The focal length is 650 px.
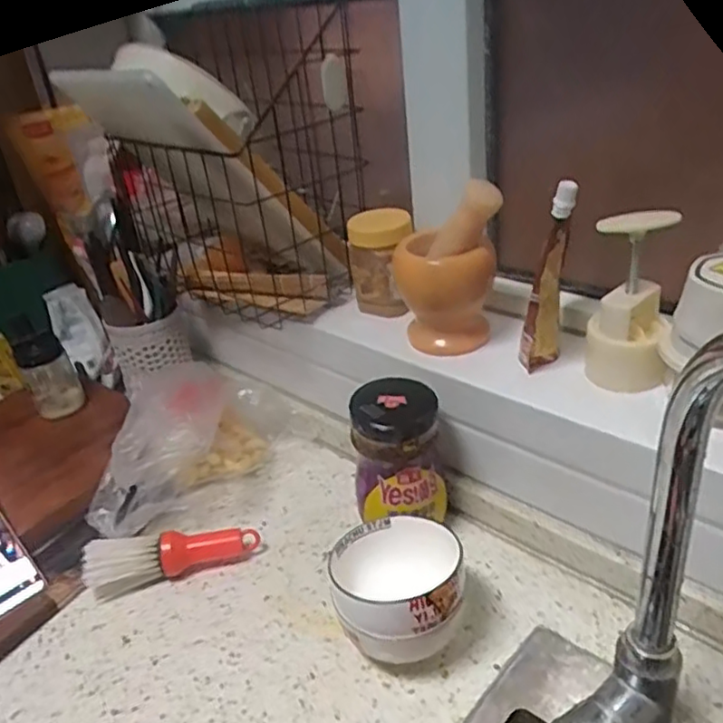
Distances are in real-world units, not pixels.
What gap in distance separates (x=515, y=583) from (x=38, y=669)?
0.428 metres

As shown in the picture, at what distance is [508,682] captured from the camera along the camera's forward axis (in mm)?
514

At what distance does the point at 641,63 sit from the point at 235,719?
0.759 m

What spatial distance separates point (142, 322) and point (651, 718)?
663 millimetres

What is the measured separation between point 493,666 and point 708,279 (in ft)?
1.130

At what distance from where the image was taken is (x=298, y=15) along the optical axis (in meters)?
0.758

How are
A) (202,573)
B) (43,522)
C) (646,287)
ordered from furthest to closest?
(43,522) > (202,573) > (646,287)

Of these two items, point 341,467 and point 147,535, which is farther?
point 341,467

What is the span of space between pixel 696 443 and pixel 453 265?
1.034ft

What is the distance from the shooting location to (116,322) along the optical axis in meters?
0.817

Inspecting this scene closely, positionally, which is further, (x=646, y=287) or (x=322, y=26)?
(x=322, y=26)

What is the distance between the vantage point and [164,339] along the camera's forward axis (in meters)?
0.827

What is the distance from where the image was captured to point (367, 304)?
2.422 ft

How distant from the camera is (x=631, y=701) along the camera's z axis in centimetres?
42.4

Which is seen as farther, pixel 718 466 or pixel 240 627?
pixel 240 627

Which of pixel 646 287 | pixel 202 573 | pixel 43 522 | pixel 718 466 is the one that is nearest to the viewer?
pixel 718 466

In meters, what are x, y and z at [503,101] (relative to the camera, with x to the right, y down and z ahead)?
(0.145, -0.265, 0.667)

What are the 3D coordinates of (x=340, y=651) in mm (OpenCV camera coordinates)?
(-18, 246, 552)

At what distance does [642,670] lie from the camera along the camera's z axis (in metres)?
0.424

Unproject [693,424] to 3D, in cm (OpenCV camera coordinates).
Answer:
(16.9, 3.2, 33.1)

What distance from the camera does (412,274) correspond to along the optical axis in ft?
2.026

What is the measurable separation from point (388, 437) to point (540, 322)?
17.0cm

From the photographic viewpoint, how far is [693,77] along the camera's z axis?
0.732 m
